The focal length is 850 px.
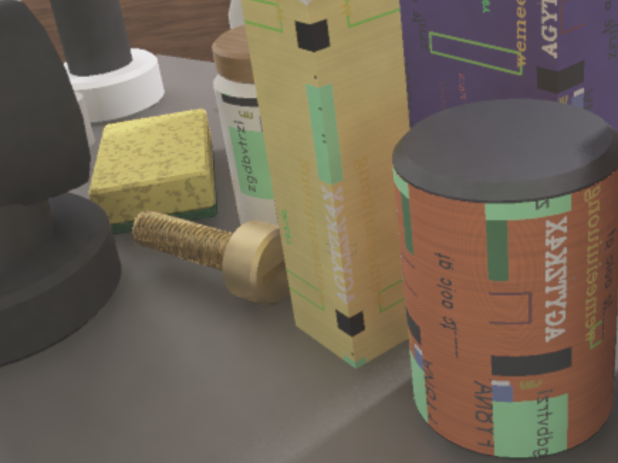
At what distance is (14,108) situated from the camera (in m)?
0.368

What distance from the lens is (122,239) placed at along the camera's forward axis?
487 millimetres

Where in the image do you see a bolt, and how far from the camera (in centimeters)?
(236, 256), 39.1 centimeters

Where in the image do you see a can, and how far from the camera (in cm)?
(512, 273), 26.0 cm

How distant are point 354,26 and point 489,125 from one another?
58mm

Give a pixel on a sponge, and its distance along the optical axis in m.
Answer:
[155,169], 0.493 m

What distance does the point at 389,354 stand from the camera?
36.3 cm

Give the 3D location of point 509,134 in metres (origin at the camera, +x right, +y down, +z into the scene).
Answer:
(0.066, -0.032, 0.278)

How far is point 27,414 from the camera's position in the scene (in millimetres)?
360

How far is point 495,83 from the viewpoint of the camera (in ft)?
1.318

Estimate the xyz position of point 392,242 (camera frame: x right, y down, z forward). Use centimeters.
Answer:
(3.4, 0.4, 34.4)

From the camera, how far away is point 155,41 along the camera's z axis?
1387 mm

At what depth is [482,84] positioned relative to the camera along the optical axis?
0.409m

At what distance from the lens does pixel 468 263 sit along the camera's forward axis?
0.263 metres
